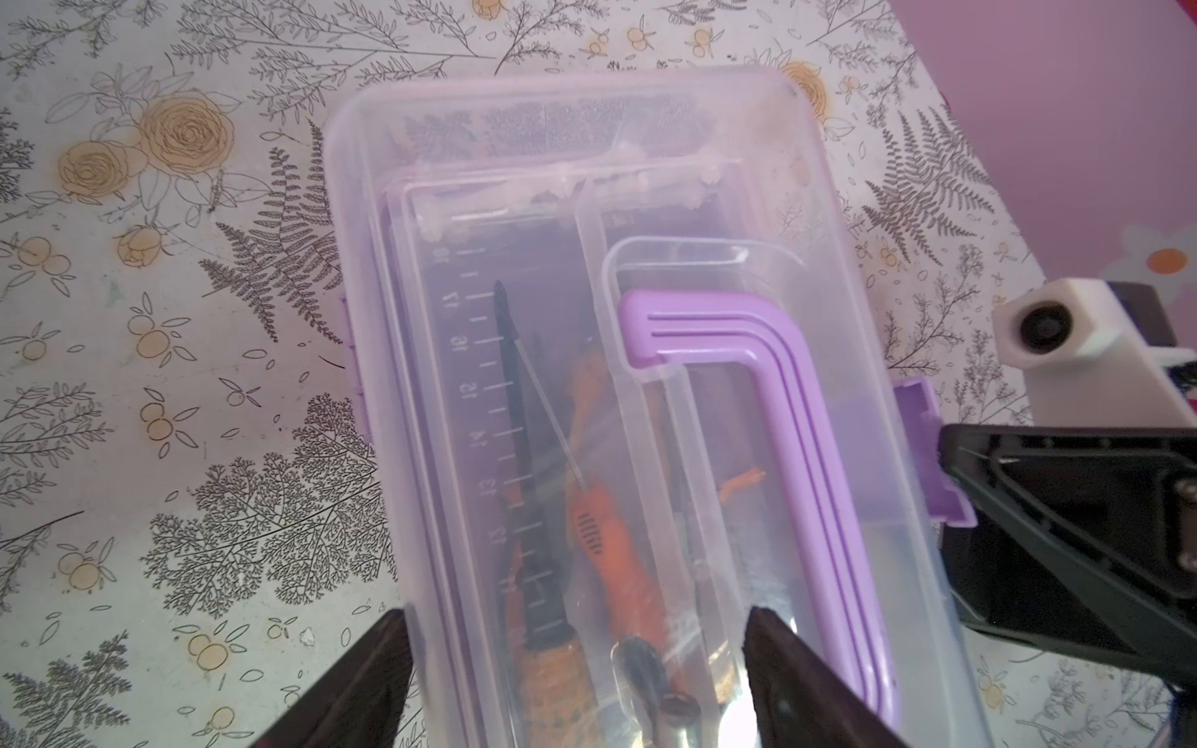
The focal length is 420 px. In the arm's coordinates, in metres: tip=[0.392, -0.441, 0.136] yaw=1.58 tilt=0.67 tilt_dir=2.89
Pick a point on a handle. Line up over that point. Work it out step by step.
Handle: at (777, 362)
Going straight down, the gripper lands at: (526, 542)
Offset right in the picture ≈ 0.054 m
Offset up in the picture ≈ 0.060 m
Picture right, in the arm's axes = (cos(yaw), sin(yaw)) = (cos(1.58), sin(1.58)) = (-0.009, 1.000)
Picture up, in the arm's axes = (-sin(yaw), cos(yaw)) = (-1.000, -0.009)
Move = offset right × picture right + offset up × picture up = 0.054 × (-0.009, 1.000) + 0.060 × (-1.000, -0.009) = (-0.060, 0.053) m
Goal = tip + move = (0.392, -0.441) + (-0.060, 0.053) = (0.332, -0.388) m
Length of the move = √((-0.060)² + 0.053²) = 0.080 m
Lined up already (within 0.02 m)? 0.080 ≥ 0.02, so no
